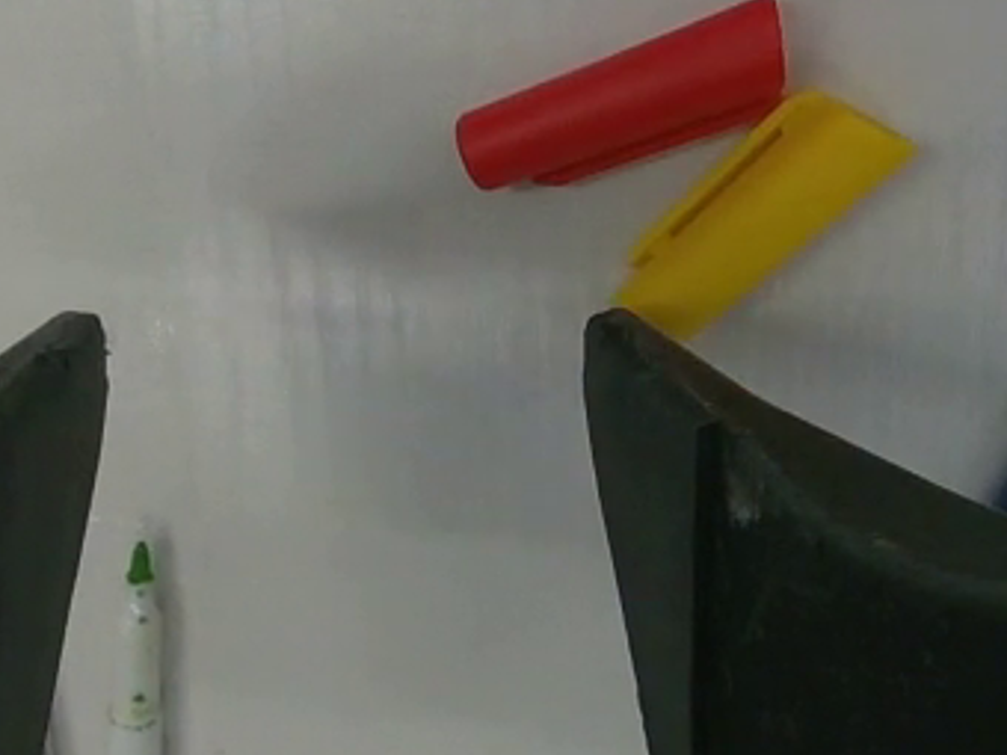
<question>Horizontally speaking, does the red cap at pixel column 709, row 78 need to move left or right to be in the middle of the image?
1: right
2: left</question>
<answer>2: left</answer>
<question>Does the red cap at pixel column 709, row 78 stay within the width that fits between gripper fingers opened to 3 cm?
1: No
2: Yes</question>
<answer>2: Yes</answer>
